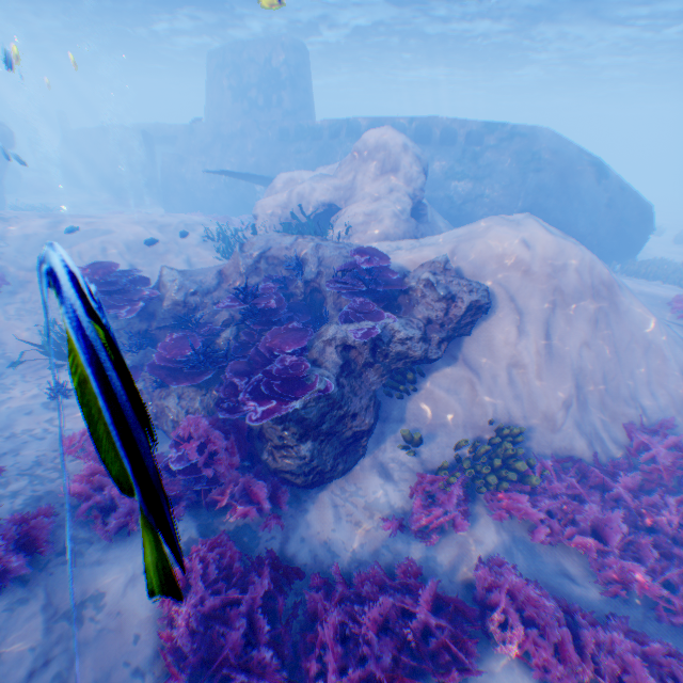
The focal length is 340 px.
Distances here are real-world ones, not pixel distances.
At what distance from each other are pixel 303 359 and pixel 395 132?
1099 centimetres

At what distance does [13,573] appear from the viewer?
13.0ft

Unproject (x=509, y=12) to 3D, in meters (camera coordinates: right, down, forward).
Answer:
(10.33, -20.23, 20.98)

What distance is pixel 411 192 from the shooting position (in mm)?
12016

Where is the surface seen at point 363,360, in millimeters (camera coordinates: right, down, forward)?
(417, 356, 6508)

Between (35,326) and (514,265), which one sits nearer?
(514,265)

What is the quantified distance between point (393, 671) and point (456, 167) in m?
18.8

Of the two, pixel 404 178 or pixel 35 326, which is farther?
pixel 404 178

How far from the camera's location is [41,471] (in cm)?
577

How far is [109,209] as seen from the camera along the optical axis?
26.7 metres

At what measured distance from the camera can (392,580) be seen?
4.86 m

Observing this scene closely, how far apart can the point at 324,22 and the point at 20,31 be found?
1167 inches

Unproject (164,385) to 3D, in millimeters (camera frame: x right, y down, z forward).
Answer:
(-3705, 929, 7164)

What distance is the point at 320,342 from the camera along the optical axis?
638 cm

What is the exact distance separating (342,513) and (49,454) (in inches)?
213

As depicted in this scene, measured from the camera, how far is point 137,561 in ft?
15.3

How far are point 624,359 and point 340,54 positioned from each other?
130 feet

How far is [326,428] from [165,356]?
352 centimetres

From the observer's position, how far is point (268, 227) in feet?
44.0

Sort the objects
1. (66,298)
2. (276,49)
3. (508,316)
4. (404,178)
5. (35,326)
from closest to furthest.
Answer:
(66,298) < (508,316) < (35,326) < (404,178) < (276,49)

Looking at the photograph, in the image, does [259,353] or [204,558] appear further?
[259,353]

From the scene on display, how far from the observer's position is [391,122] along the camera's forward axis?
60.1 feet

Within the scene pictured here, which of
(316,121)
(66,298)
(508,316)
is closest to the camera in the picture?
(66,298)
